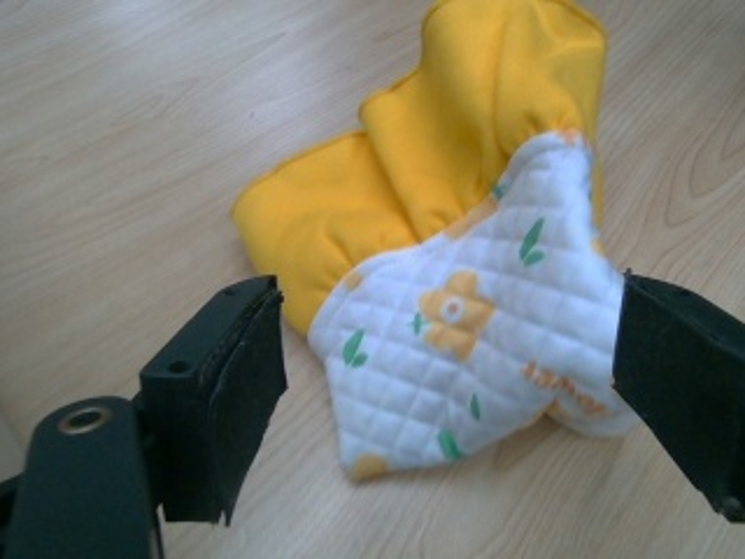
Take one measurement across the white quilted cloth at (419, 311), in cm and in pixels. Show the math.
Actual span ≈ 11.3 cm
Opposite edges: (310, 330), (620, 277)
Span in the image = sqrt((620 - 310)^2 + (330 - 277)^2) = 314 px
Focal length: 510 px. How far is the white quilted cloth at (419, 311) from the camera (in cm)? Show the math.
Distance from the camera = focal length * actual span / span in the image = 510 * 11.3 / 314 = 18.4 cm
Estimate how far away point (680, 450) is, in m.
0.08
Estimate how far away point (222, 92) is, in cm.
30.9
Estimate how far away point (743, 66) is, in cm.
32.8
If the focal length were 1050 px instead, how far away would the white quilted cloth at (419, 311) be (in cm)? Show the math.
Distance from the camera = focal length * actual span / span in the image = 1050 * 11.3 / 314 = 37.8 cm
